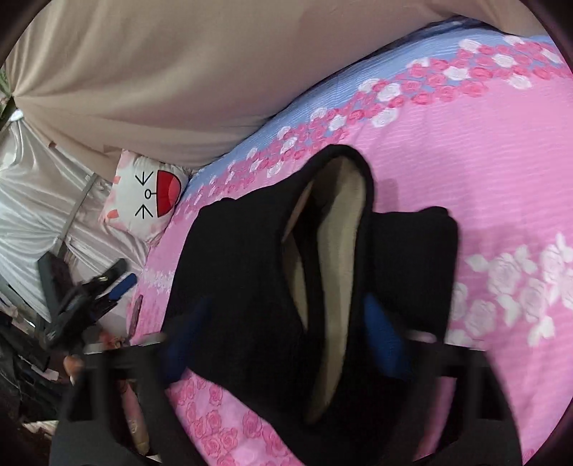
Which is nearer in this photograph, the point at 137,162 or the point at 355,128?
the point at 355,128

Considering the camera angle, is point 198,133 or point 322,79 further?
point 198,133

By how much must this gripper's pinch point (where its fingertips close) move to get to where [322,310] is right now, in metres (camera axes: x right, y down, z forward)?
(0.023, 0.015, 0.012)

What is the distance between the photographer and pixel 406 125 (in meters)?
0.184

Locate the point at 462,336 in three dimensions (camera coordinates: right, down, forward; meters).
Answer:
(0.098, 0.056, 0.082)

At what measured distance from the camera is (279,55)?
0.867 ft

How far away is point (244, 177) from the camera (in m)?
0.433

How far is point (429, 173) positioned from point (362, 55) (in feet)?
0.918

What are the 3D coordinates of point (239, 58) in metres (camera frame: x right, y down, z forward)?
(-0.075, -0.285, 0.268)

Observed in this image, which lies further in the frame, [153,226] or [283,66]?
[153,226]

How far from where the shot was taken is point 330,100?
0.327 m

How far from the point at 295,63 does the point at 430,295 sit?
37.1 cm

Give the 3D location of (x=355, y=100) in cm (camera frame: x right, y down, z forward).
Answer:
(10.5, -20.0, 27.4)

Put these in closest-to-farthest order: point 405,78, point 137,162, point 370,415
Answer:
point 370,415 < point 405,78 < point 137,162

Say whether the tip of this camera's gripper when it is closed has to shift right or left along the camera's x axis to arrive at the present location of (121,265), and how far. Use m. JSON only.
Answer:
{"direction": "left", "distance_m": 0.197}

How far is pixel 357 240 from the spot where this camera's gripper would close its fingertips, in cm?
5.7

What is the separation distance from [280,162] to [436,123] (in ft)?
0.810

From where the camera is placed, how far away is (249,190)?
1.244 ft

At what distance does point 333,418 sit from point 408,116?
0.277 metres

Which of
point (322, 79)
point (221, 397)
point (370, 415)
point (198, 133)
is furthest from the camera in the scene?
point (198, 133)

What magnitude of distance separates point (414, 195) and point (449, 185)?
1.23 inches

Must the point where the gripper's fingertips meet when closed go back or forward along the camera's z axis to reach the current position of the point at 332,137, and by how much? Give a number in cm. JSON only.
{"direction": "forward", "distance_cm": 14.2}

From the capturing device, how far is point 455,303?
95mm

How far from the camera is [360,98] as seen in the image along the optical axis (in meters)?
0.265

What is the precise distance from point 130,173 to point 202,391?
0.861 meters

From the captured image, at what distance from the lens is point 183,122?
0.460 m

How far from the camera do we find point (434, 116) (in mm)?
160
